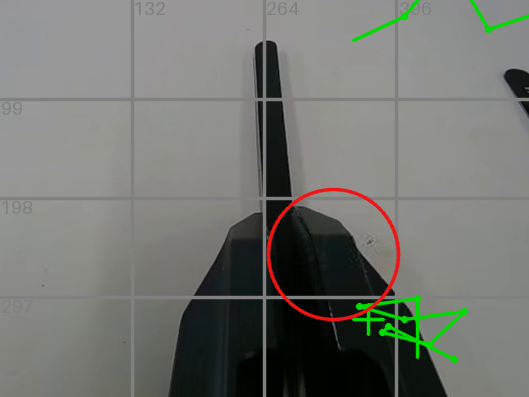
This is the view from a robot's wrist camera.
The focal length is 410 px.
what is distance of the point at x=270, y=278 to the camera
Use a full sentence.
In this image, the depth of the point at x=270, y=278 is roughly 6.7 centimeters.
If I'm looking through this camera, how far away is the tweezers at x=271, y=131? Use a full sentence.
The depth of the tweezers at x=271, y=131 is 11.9 centimeters.
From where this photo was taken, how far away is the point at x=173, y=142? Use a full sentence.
The camera is separated from the point at x=173, y=142 by 12.3 centimeters.
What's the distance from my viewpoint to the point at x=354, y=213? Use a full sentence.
From the viewpoint of this photo, the point at x=354, y=213 is 10.9 centimeters away.
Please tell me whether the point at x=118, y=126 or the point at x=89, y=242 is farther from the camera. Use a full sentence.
Between the point at x=118, y=126 and the point at x=89, y=242, the object deeper in the scene is the point at x=118, y=126.
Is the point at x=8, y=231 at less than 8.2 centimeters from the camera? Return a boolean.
false
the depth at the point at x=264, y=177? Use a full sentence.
Looking through the camera, the point at x=264, y=177 is about 10.8 centimeters away.
